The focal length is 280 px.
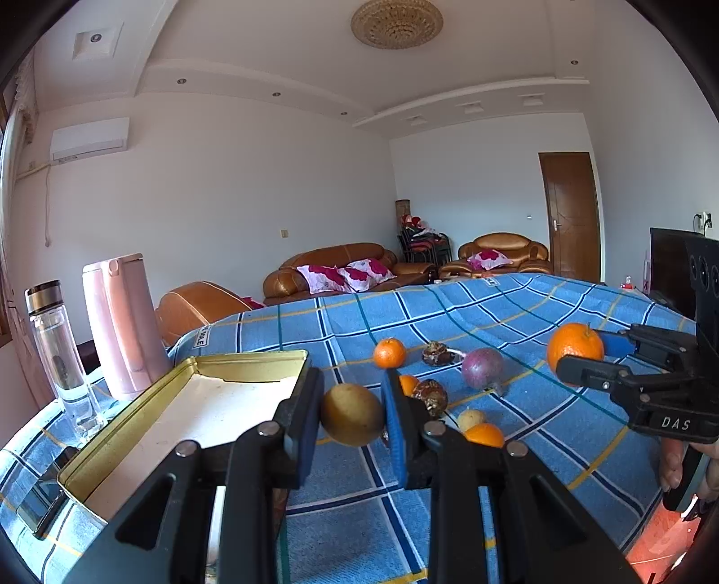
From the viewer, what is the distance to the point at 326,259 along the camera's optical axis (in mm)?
3108

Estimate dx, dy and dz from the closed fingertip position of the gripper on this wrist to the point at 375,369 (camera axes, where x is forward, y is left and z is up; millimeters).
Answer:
(244, -34, -53)

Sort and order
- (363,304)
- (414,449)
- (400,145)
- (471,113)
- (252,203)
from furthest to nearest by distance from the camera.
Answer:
(400,145), (471,113), (252,203), (363,304), (414,449)

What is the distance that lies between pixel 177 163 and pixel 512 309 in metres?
2.780

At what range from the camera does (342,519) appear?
0.496 feet

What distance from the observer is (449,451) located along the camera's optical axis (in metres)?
0.067

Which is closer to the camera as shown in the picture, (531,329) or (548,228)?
(531,329)

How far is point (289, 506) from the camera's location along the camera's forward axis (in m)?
0.167

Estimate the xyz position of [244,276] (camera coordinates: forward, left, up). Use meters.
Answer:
(2.667, 1.099, 0.311)

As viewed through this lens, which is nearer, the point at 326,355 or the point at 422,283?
the point at 326,355

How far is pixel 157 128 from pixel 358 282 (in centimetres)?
261.0

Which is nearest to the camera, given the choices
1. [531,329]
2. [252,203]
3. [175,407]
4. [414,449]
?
[414,449]

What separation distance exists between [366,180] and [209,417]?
425.9 cm

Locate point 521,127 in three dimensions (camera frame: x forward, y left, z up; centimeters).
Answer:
(297.9, -263.5, 279.0)

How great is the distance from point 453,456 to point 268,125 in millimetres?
3491

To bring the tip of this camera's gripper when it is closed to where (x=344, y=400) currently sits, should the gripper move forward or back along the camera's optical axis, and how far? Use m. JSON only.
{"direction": "back", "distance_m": 0.031}

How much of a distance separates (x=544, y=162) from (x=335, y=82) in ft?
10.435

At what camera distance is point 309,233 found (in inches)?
127.93

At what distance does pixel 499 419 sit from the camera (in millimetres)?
226

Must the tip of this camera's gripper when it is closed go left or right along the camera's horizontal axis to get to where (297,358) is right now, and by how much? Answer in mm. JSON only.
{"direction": "left", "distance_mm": 69}

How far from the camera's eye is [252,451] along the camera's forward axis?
0.066 metres

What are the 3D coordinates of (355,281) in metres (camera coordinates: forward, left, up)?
(2.793, -0.041, 0.262)

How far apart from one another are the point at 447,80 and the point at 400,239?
8.624 feet

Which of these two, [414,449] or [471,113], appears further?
[471,113]

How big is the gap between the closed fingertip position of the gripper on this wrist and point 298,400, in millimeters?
42

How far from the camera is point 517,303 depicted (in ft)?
1.631

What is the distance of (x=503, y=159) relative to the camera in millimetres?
3327
